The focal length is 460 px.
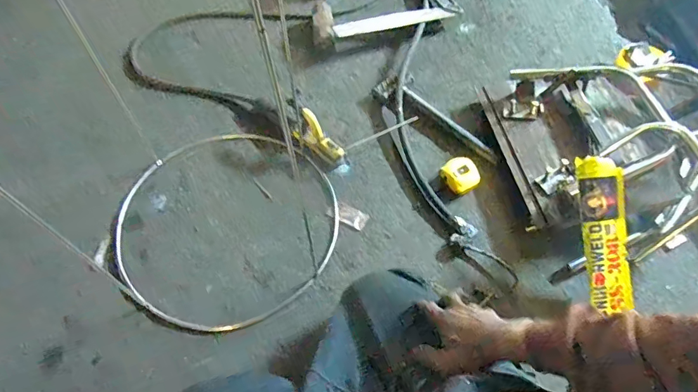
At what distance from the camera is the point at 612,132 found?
93.1 cm

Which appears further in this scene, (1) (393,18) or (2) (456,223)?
(1) (393,18)

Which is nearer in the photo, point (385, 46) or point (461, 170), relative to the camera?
point (461, 170)

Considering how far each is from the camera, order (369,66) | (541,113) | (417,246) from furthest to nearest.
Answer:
(369,66) → (541,113) → (417,246)

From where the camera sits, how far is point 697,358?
32.6cm

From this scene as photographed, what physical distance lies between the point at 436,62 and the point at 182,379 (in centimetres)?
86.7

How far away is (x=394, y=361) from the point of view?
561 millimetres

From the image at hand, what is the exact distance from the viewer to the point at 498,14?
1224 mm

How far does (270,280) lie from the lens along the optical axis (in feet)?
2.723

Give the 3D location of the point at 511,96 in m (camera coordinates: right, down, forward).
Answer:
(0.354, -0.216, 0.985)

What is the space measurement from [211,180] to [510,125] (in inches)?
24.97

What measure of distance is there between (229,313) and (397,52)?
0.731m

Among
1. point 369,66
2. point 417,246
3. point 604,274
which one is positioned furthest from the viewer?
point 369,66

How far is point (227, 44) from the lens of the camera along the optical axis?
3.646 feet

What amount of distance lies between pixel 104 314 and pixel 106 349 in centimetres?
6.3

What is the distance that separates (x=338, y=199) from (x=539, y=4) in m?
0.839

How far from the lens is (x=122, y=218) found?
2.905 ft

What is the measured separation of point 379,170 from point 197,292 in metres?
0.424

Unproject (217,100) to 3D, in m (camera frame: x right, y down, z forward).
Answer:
(-0.291, -0.212, 1.037)

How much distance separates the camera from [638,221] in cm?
84.3

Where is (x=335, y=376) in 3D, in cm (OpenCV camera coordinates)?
(-1.7, 22.3, 55.7)

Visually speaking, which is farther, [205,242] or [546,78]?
[546,78]

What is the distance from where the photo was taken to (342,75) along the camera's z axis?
1097 millimetres
